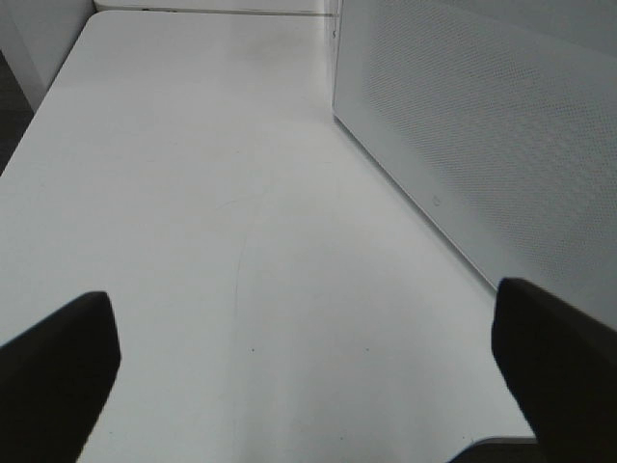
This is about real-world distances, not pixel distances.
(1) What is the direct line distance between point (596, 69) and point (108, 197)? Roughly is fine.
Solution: 16 in.
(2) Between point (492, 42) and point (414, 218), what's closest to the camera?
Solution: Point (492, 42).
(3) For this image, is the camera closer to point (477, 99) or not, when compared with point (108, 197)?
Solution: Yes.
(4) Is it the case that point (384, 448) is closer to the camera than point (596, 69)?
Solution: No.
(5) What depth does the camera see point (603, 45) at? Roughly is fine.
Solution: 10 in.
